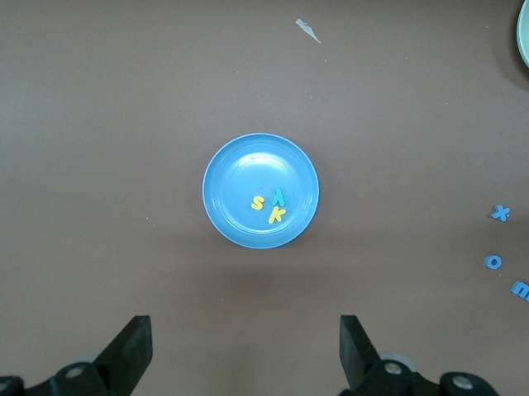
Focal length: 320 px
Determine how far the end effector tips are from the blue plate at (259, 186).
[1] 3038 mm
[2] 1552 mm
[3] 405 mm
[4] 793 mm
[3] 405 mm
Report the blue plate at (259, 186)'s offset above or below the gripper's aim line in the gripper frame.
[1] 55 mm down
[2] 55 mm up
[2] 55 mm up
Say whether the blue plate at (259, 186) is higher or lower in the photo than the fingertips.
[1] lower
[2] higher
[2] higher
